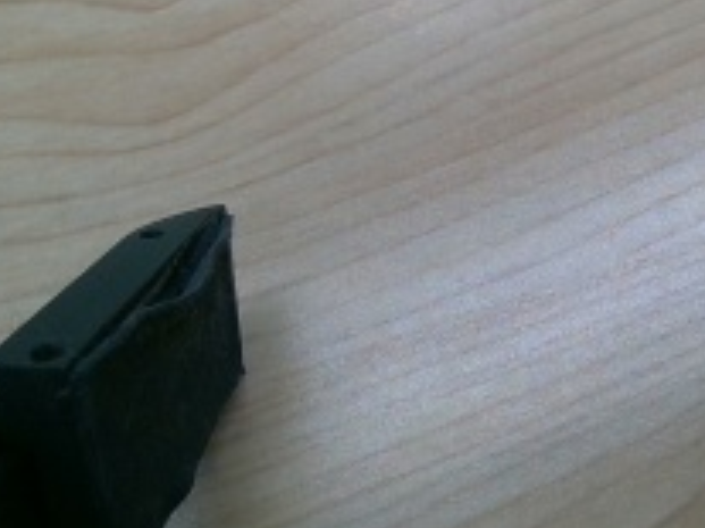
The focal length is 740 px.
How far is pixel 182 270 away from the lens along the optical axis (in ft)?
0.275

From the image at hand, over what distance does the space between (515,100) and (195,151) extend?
53 mm

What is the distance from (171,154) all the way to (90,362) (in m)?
0.065

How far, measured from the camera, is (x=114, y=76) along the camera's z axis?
0.433ft

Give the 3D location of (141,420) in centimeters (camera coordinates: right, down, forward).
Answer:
(-1.9, 1.4, 7.2)

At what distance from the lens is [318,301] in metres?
0.109

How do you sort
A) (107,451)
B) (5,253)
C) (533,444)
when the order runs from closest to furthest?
(107,451) < (533,444) < (5,253)

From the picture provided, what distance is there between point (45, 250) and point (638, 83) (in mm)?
98

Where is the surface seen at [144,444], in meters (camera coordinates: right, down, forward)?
(-0.019, 0.017, 0.073)

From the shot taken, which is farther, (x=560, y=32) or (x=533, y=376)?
(x=560, y=32)

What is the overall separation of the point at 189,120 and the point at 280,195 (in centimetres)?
2.2

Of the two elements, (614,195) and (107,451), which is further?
(614,195)

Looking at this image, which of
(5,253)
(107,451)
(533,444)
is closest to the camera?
(107,451)

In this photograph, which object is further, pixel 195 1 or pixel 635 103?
pixel 195 1

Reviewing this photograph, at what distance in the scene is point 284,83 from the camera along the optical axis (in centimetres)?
12.7

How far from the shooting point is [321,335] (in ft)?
0.351

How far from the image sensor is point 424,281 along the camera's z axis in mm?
108

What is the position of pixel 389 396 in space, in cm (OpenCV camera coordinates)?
(0.5, 1.8, 10.2)

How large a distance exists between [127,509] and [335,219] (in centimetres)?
5.5

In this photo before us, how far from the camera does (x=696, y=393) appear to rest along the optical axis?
96 mm

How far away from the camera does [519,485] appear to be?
0.310ft

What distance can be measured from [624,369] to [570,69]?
0.172 feet

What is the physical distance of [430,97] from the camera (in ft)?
0.399
